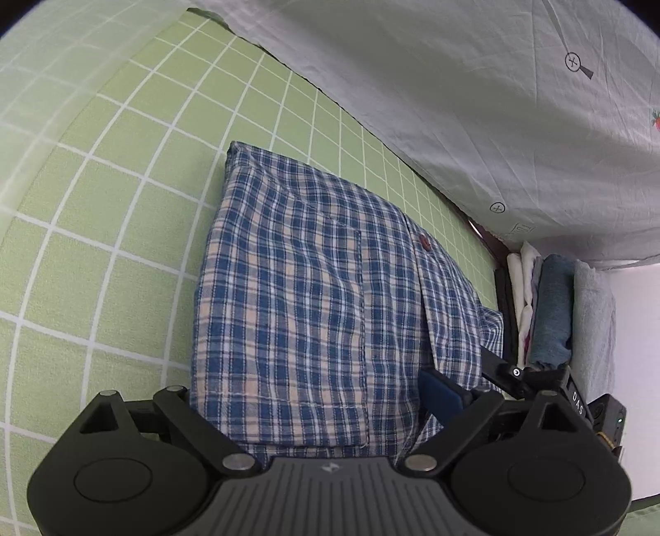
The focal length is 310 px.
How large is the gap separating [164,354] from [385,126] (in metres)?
0.32

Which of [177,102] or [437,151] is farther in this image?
[437,151]

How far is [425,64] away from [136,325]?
34.8cm

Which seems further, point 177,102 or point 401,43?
point 401,43

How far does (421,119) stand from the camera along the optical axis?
310mm

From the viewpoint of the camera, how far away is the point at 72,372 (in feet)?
0.25

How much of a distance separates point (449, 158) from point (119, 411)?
0.42 m

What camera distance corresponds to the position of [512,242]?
0.50 metres

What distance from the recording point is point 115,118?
0.333ft

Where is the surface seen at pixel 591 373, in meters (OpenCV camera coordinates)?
(0.488, 0.138, 0.410)

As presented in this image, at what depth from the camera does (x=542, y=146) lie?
310 millimetres

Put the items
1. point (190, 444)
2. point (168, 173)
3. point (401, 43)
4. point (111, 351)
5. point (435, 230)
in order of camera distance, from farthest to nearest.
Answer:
point (435, 230)
point (401, 43)
point (168, 173)
point (111, 351)
point (190, 444)

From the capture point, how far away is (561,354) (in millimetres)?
436

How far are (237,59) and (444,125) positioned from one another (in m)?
0.26

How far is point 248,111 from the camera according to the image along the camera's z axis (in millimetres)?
167

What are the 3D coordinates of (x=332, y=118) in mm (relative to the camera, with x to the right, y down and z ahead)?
(1, -163, 242)

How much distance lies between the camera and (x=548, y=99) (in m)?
0.24

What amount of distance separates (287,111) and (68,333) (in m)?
0.20

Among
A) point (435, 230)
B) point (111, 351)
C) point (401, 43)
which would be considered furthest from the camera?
point (435, 230)

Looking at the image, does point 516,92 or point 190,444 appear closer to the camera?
point 190,444

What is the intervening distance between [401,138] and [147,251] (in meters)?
0.32

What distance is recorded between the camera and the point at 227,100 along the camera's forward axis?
156 mm

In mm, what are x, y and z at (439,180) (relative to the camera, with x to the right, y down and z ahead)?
(147, -164, 381)
